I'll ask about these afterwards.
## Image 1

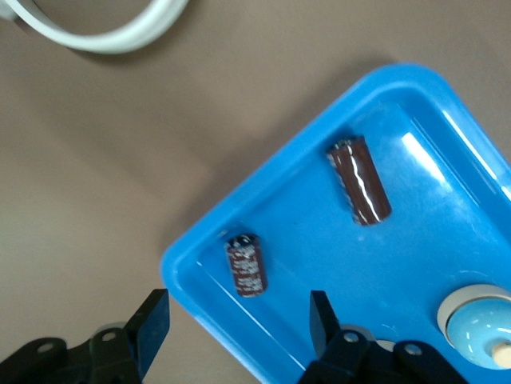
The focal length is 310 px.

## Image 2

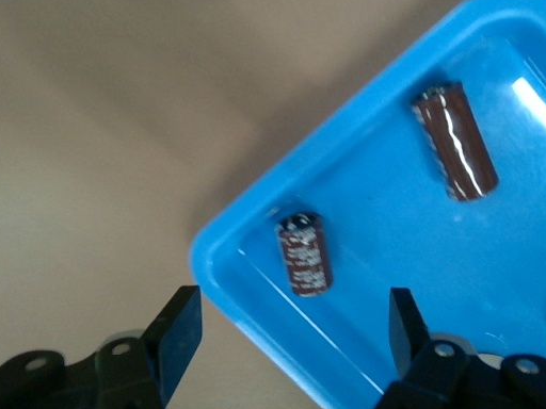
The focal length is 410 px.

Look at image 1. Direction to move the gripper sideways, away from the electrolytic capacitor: left.
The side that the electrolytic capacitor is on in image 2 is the right.
